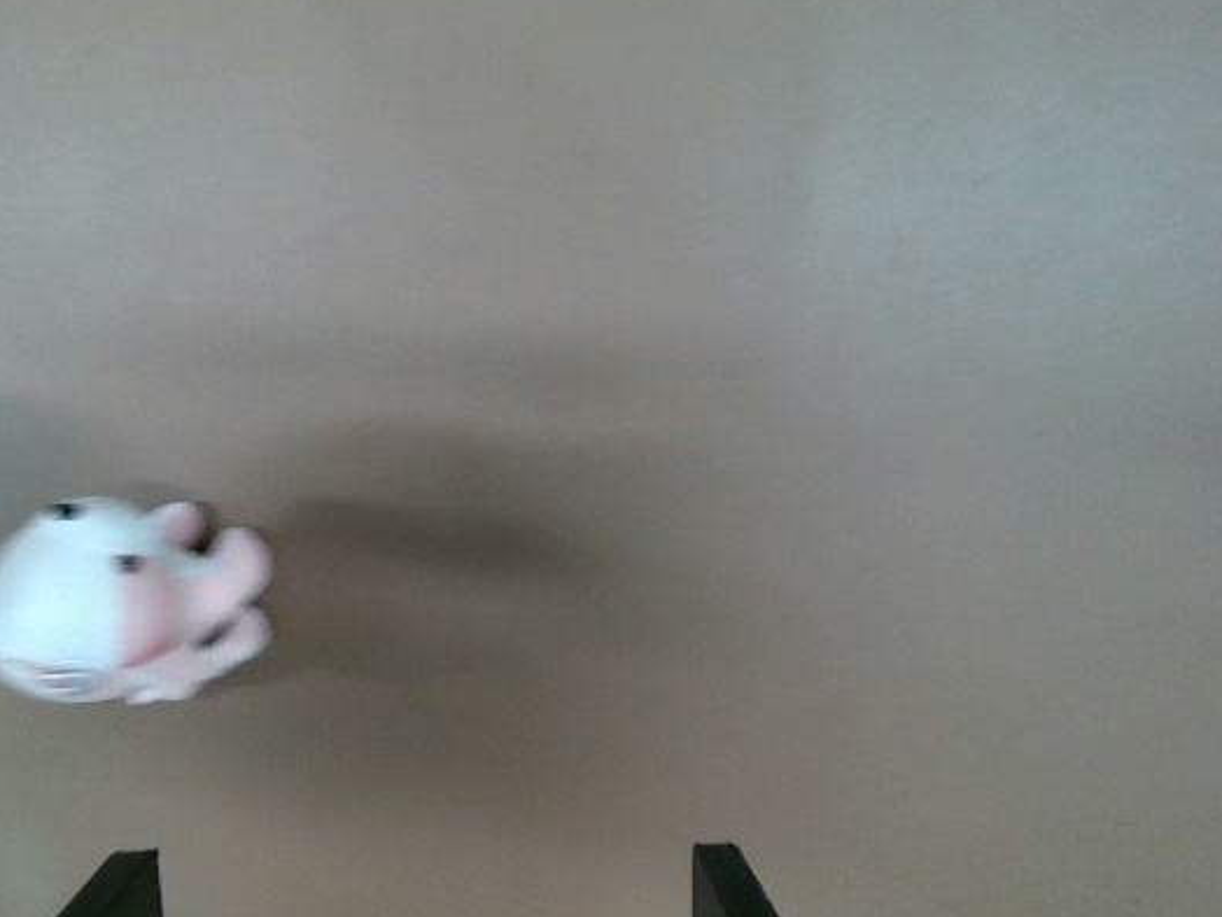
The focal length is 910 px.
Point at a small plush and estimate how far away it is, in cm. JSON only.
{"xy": [110, 600], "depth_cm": 47.6}
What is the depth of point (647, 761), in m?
0.56
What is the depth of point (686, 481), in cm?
50.6
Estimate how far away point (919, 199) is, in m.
0.44
